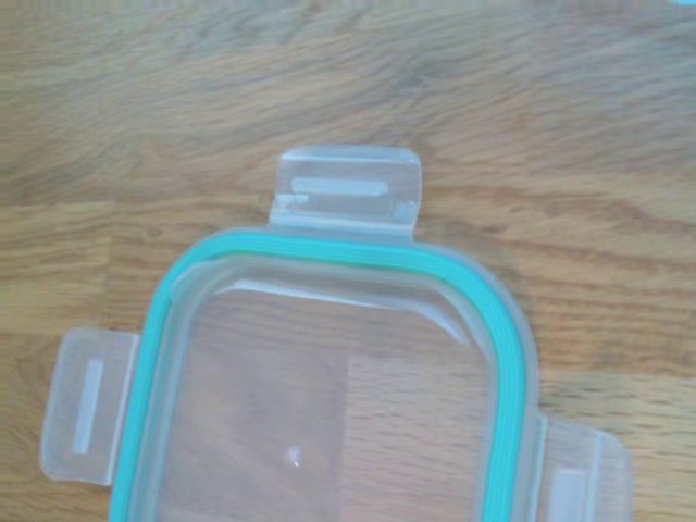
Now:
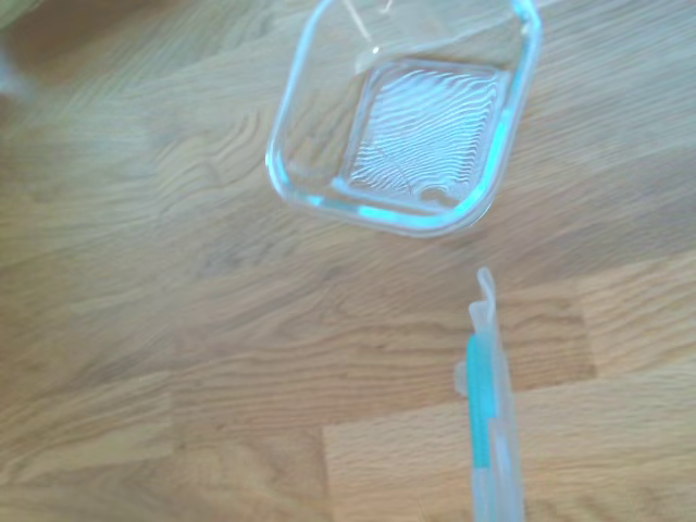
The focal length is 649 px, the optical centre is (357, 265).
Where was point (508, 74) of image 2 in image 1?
out of view
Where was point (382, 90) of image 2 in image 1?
out of view
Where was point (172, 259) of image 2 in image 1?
[152, 19]
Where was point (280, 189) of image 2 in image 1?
out of view
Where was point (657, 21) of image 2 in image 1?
out of view
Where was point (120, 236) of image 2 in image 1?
out of view
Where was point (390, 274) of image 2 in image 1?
[543, 91]
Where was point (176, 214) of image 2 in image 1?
out of view
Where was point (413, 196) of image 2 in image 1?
out of view
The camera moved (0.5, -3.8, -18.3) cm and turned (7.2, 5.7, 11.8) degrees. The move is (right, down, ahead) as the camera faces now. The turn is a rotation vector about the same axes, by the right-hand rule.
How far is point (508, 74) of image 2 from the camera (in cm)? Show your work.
Same point in image 1: out of view, so can't triangulate
Estimated depth ≈ 37.0 cm
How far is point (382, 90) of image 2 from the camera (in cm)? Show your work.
Same point in image 1: out of view, so can't triangulate
Estimated depth ≈ 39.9 cm
